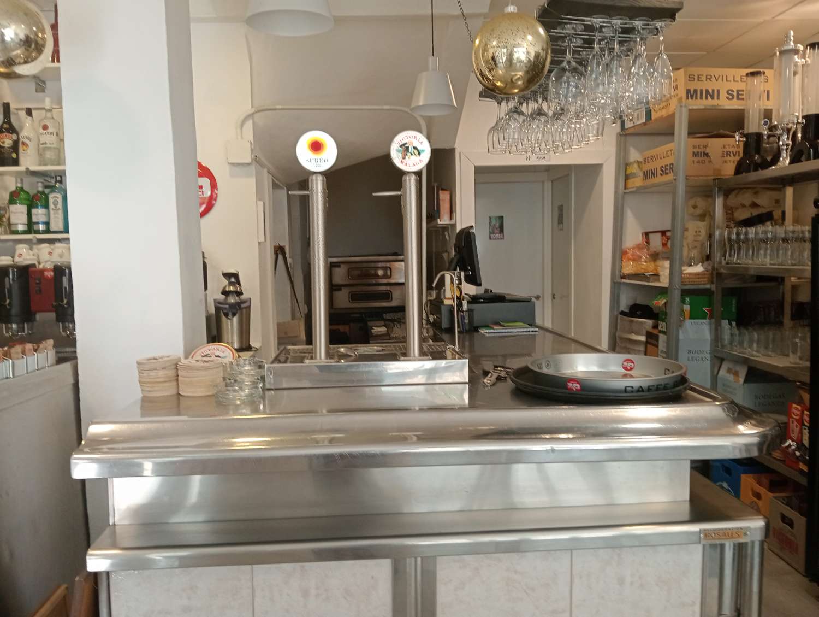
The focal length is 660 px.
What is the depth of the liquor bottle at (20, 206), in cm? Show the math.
Edge pixels: (19, 179), (19, 234)
Actual size ≈ 23.2 cm
Apparent size = 234 − 179 = 55 px
Distance = focal length × actual size / apparent size = 660 × 23.2 / 55 = 278.4 cm
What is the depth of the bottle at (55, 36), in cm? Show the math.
Edge pixels: (54, 3), (55, 63)
Actual size ≈ 25.8 cm
Apparent size = √((55 − 54)² + (63 − 3)²) = 60 px
Distance = focal length × actual size / apparent size = 660 × 25.8 / 60 = 283.8 cm
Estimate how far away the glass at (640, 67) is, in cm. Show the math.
Edge pixels: (638, 32), (636, 110)
Actual size ≈ 21.3 cm
Apparent size = √((638 − 636)² + (110 − 32)²) = 78 px
Distance = focal length × actual size / apparent size = 660 × 21.3 / 78 = 180.2 cm
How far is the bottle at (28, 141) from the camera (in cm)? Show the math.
Edge pixels: (29, 107), (29, 167)
Actual size ≈ 25.9 cm
Apparent size = 167 − 107 = 60 px
Distance = focal length × actual size / apparent size = 660 × 25.9 / 60 = 284.9 cm
